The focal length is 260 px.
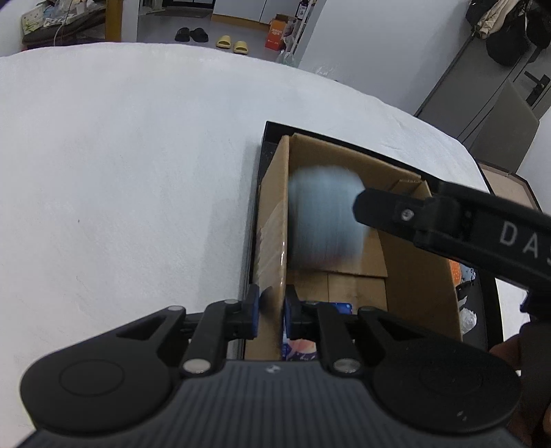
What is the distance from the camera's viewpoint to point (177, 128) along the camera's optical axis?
30.8 cm

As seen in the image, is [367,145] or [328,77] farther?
[328,77]

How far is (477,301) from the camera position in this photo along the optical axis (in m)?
0.30

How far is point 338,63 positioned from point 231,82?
45.89 inches

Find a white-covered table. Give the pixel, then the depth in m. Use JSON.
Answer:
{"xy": [121, 172], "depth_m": 0.248}

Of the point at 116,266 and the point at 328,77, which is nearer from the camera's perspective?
the point at 116,266

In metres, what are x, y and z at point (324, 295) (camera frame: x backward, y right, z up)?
(-0.231, 0.048, -0.062)

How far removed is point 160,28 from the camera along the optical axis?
150.7 centimetres

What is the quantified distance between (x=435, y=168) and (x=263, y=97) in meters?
0.39

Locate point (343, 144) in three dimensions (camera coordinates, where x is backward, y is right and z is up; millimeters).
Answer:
(-324, 94, 113)

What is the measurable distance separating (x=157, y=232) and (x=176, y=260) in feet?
0.11

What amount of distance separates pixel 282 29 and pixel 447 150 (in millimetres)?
1649

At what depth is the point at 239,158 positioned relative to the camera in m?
0.31

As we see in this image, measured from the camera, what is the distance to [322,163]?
204 millimetres

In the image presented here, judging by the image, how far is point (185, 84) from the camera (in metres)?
0.37

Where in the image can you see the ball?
(325,215)

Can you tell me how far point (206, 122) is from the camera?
330 millimetres

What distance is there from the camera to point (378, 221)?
96mm

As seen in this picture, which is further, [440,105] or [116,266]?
[440,105]
